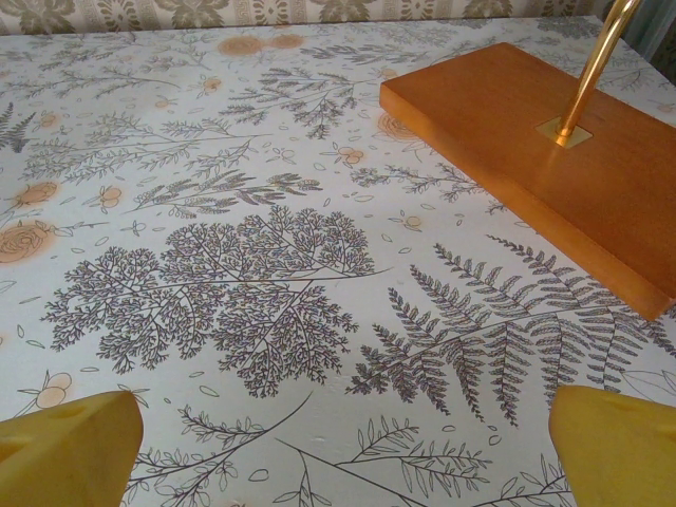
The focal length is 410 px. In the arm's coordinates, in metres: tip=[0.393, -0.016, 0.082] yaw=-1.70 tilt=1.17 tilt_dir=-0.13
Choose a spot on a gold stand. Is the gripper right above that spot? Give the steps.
Gold stand: at (590, 75)
Going straight down, the gripper lands at: (348, 483)
Error right in the picture ≈ 0.134 m
Error up in the picture ≈ 0.178 m
Picture right, in the arm's axes = (cos(yaw), sin(yaw)) = (cos(-1.70), sin(-1.70)) = (-0.129, -0.992)
Picture up, in the arm's axes = (-sin(yaw), cos(yaw)) = (0.992, -0.129)
Move = error right × picture right + error up × picture up = 0.134 × (-0.129, -0.992) + 0.178 × (0.992, -0.129) = (0.159, -0.156) m
Goal = tip + move = (0.393, -0.016) + (0.159, -0.156) = (0.552, -0.172) m
Distance to move = √(0.159² + (-0.156)²) = 0.223 m
Lined up (within 0.02 m)? 0.223 ≥ 0.02, so no
